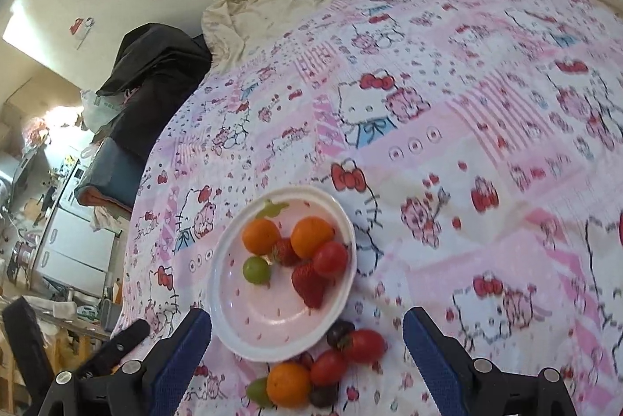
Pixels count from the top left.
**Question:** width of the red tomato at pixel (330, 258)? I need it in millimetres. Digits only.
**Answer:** 30

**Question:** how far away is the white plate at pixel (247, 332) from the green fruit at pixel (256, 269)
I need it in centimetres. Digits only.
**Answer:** 7.2

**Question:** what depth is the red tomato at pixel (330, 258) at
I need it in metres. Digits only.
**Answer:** 0.235

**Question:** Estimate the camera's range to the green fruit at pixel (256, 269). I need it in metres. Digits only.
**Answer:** 0.296

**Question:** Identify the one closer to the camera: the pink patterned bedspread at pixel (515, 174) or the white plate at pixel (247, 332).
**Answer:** pink patterned bedspread

